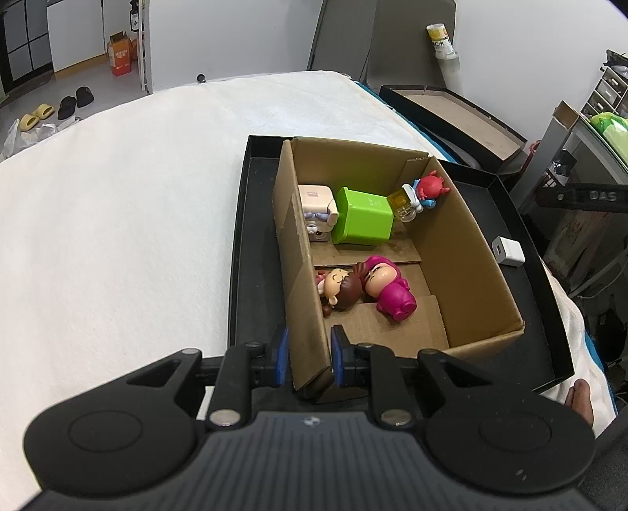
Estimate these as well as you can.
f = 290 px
foreground pick, the cardboard box at pixel column 467, row 252 vs the point at column 182, row 105: The cardboard box at pixel column 467, row 252.
the point at column 82, row 350 camera depth: 20 cm.
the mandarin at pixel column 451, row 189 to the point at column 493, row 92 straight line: No mandarin in view.
estimated depth of the point at column 362, row 110: 51 cm.
measured distance the pink doll at pixel column 389, row 289 to the point at column 362, row 310: 3 cm.
